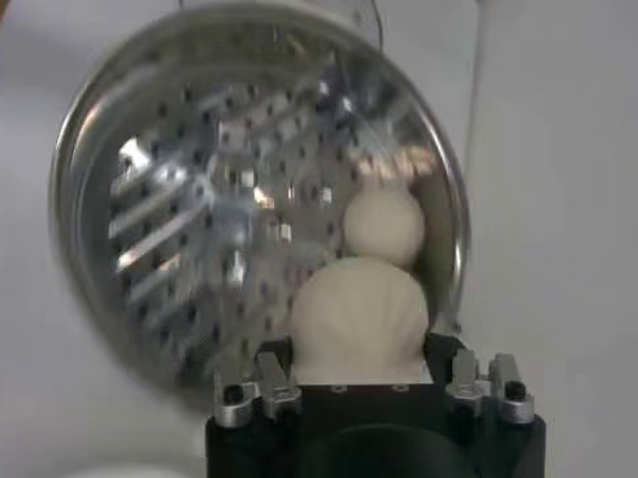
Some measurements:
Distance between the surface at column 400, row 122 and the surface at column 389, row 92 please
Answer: 2.8 centimetres
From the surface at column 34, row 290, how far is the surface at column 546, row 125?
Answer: 62.2 centimetres
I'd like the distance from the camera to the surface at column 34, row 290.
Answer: 41.5 centimetres
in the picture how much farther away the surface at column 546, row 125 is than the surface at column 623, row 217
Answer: 13.0 centimetres
